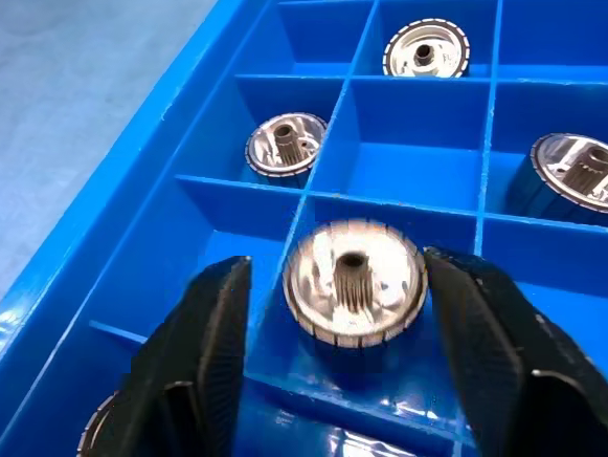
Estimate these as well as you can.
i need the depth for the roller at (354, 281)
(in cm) Approximately 11.1 centimetres
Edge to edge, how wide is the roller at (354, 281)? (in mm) Approximately 40 millimetres
